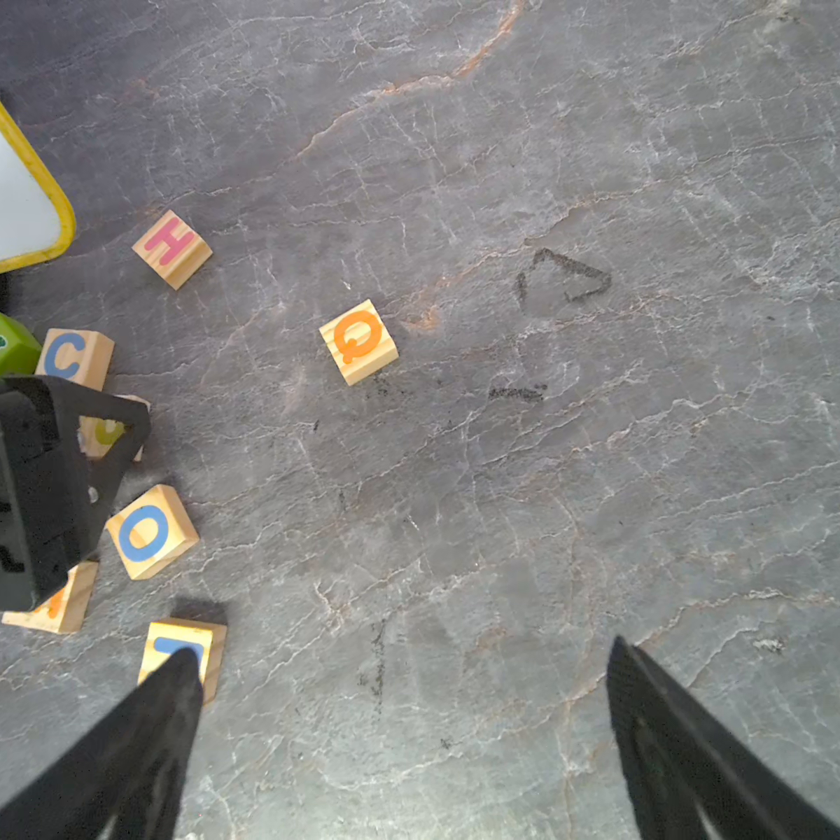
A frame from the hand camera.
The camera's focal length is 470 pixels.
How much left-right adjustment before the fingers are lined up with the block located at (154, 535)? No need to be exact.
5 inches left
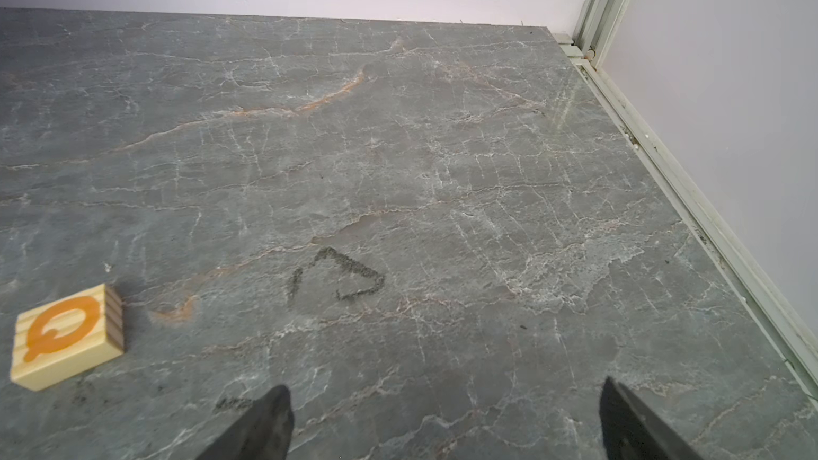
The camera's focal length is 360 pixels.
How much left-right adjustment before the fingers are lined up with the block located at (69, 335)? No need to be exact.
6 inches left
